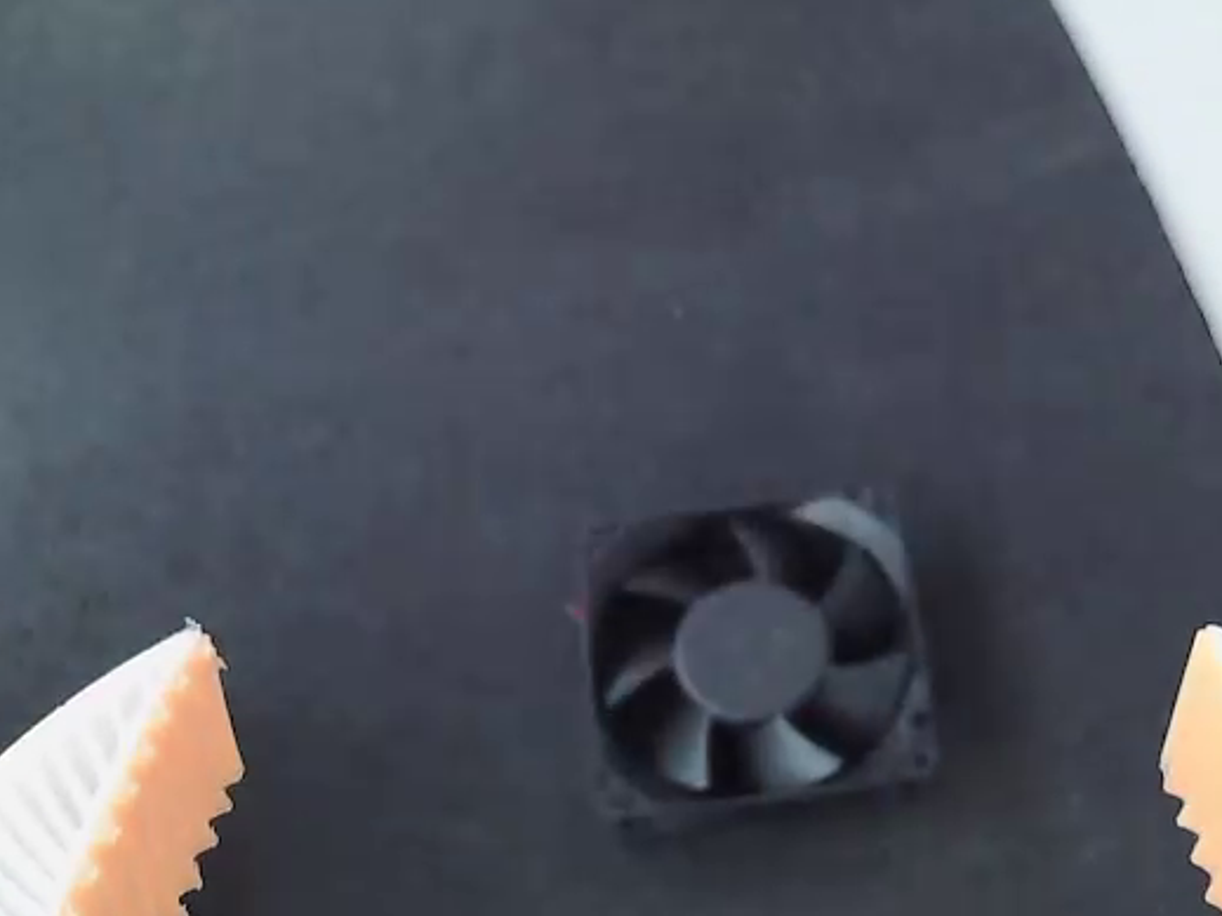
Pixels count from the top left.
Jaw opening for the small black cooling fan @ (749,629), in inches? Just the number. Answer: 3.6
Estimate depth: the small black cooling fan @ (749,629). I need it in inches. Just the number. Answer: 14.3
